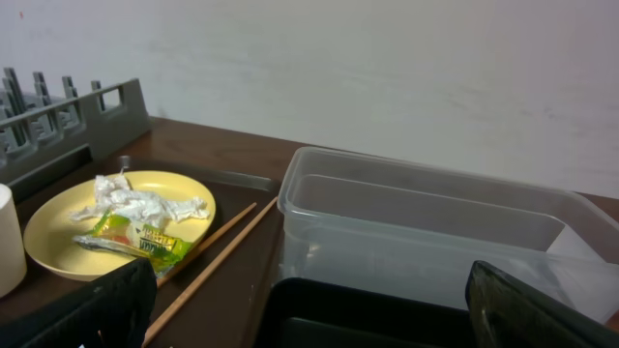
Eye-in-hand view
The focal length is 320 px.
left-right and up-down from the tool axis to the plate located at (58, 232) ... Left by 0.266m and down by 0.125m.
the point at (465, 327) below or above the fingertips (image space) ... Below.
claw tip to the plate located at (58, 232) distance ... 0.356m.
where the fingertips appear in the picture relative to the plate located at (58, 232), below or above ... Below.
